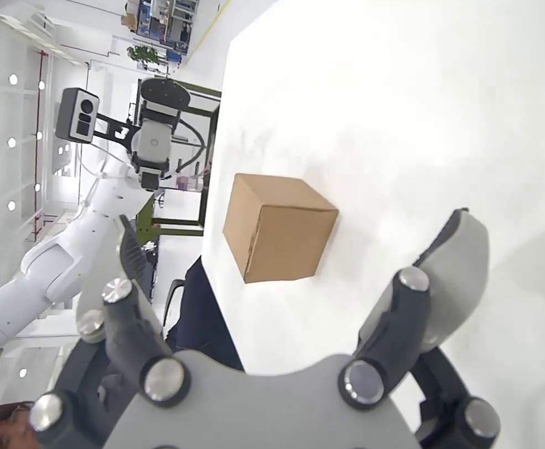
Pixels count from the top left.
In camera coordinates, the spot at pixel (416, 138) has a depth of 0.2 m.
The spot at pixel (27, 138) appears at a camera distance of 5.6 m.
From the camera's viewpoint, the farther of the spot at pixel (540, 263) and the spot at pixel (103, 45) is the spot at pixel (103, 45).
The spot at pixel (103, 45) and the brown cardboard carton @ (278, 235) are 7.4 m apart.
Looking through the camera, the spot at pixel (13, 228) is about 5.5 m away.
Of the brown cardboard carton @ (278, 235) and the spot at pixel (125, 77), the one in front from the camera's view is the brown cardboard carton @ (278, 235).
Along the camera's viewing axis, the spot at pixel (274, 85) is 0.4 m out.
